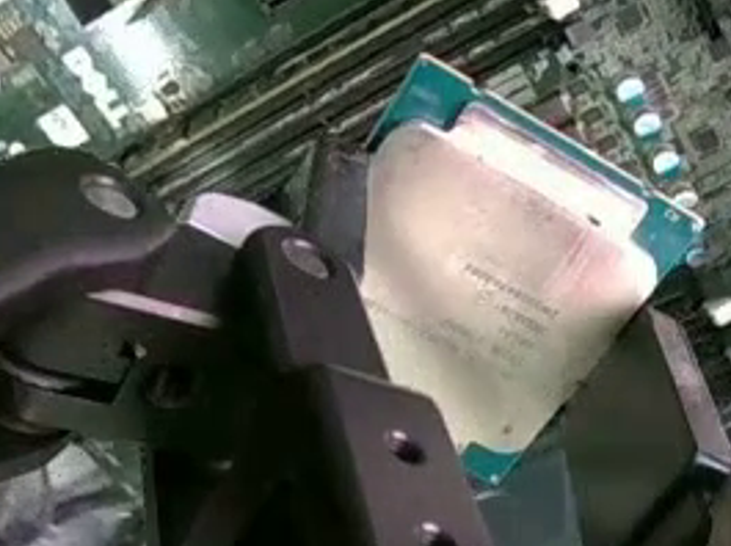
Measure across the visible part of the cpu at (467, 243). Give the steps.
True size ≈ 4.5 cm
Opposite edges: (368, 157), (599, 358)
Apparent size = √((599 − 368)² + (358 − 157)²) = 306 px
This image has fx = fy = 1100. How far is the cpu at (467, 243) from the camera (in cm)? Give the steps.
Distance from the camera = focal length × true size ÷ apparent size = 1100 × 4.5 ÷ 306 = 16.2 cm
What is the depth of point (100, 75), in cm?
33.7
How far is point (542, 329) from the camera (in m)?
0.157
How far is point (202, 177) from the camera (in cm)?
34.8
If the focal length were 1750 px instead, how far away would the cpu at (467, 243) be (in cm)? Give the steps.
Distance from the camera = focal length × true size ÷ apparent size = 1750 × 4.5 ÷ 306 = 25.7 cm
